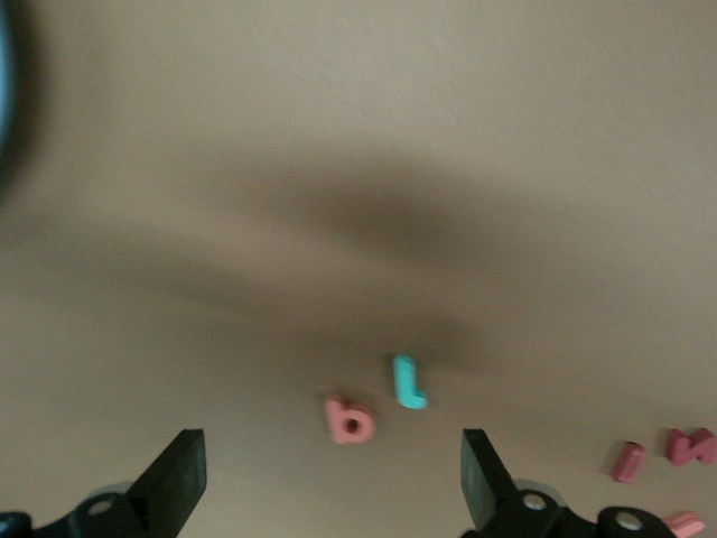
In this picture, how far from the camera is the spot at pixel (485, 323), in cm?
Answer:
24.3 centimeters
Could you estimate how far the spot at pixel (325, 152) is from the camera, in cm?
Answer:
21.4 centimeters
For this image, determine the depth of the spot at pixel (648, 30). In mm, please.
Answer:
191 millimeters
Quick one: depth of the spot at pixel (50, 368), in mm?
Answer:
263 millimeters
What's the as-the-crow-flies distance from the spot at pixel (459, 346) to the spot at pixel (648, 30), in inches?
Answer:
6.9 inches
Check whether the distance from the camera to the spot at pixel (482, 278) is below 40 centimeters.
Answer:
yep
